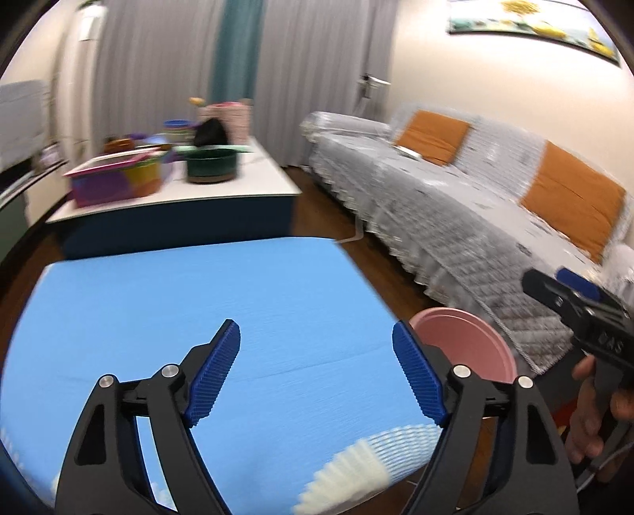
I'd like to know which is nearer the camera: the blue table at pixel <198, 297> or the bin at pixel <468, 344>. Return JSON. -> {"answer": "blue table"}
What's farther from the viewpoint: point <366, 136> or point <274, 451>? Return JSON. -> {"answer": "point <366, 136>"}
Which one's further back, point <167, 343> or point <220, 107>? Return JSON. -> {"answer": "point <220, 107>"}
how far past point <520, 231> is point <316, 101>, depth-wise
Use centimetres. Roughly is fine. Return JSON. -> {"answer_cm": 145}
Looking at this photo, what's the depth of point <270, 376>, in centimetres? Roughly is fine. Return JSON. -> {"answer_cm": 26}
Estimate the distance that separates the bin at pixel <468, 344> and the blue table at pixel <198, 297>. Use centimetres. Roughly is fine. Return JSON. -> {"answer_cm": 54}
